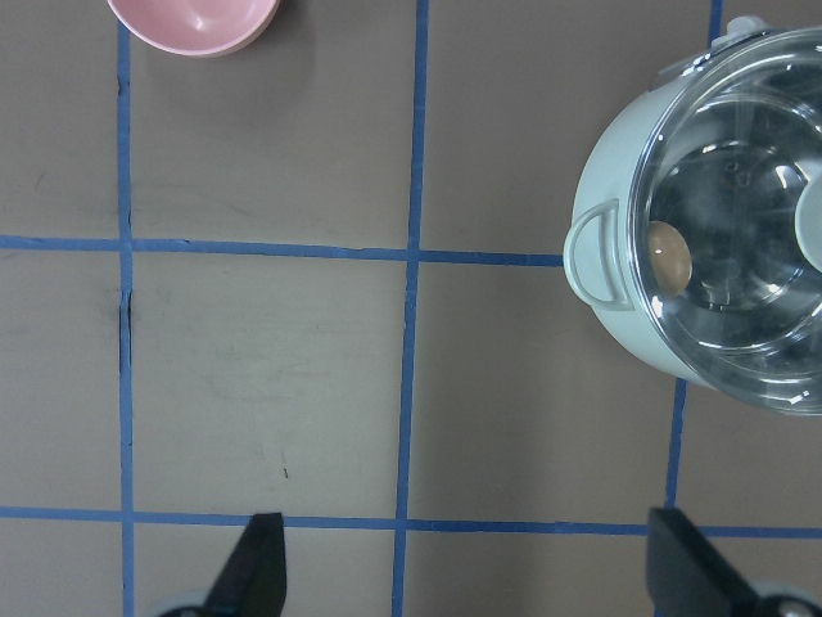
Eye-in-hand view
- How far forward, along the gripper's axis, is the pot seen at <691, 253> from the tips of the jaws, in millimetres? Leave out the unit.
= 321
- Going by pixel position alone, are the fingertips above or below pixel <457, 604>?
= above
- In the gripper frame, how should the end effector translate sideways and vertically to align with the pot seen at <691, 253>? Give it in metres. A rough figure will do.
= 0.21 right and 0.07 up
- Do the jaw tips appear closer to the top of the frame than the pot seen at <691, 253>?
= no
